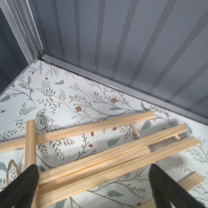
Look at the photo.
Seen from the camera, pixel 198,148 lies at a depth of 27.5 centimeters.
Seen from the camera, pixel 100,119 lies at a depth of 26.9 centimeters.
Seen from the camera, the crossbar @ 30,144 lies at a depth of 18.8 centimeters.
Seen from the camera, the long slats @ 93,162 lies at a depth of 20.8 centimeters.
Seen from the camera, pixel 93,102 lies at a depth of 28.9 centimeters.
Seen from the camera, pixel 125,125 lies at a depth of 27.1 centimeters.
